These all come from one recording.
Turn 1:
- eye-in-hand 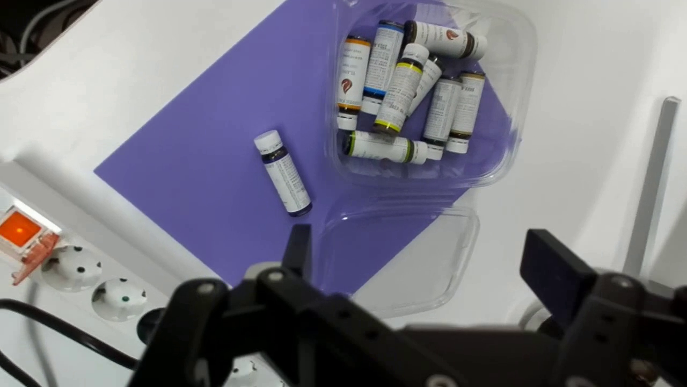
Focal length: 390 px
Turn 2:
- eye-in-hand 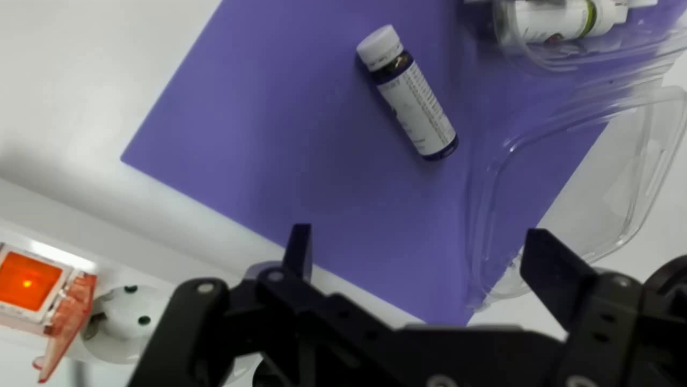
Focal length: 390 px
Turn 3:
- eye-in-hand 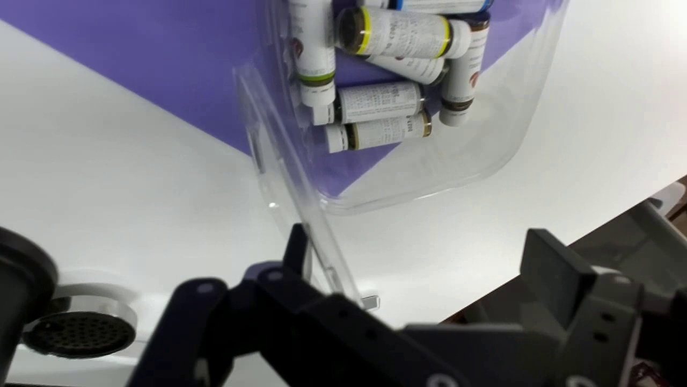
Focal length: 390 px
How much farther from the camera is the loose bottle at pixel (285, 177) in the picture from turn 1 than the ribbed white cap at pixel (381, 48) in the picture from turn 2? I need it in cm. 14.1 cm
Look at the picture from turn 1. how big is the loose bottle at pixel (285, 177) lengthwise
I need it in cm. 7.7 cm
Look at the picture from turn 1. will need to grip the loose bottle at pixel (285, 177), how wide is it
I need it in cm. 2.4 cm
